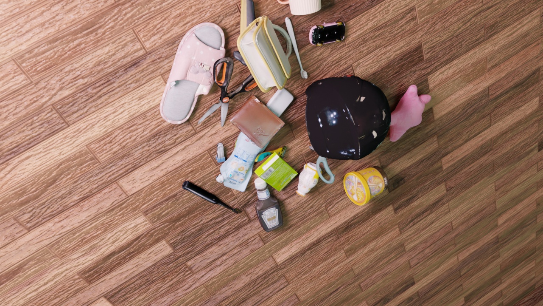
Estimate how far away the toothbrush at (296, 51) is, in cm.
106.8
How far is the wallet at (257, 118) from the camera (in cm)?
108.3
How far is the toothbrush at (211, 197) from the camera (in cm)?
117.1
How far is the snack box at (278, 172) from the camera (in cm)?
118.7
